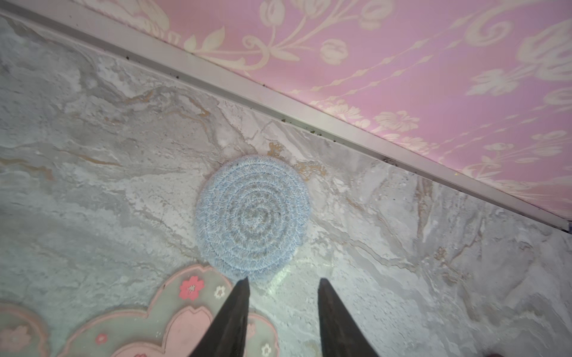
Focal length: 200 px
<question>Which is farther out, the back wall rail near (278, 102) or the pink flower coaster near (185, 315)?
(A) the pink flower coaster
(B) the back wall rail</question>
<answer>B</answer>
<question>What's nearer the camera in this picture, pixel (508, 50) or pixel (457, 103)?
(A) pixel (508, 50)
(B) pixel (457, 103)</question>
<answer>A</answer>
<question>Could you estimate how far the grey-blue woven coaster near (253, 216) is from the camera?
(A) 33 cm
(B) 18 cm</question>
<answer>B</answer>
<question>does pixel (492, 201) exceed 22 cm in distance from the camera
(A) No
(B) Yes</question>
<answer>B</answer>
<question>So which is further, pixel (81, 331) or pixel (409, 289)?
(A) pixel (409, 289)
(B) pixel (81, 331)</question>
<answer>A</answer>
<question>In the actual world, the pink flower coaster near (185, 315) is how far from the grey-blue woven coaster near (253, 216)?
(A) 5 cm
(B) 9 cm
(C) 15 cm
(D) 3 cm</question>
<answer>B</answer>
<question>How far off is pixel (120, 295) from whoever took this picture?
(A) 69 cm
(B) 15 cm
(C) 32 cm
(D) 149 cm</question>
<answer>B</answer>
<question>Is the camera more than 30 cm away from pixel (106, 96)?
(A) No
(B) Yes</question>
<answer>A</answer>
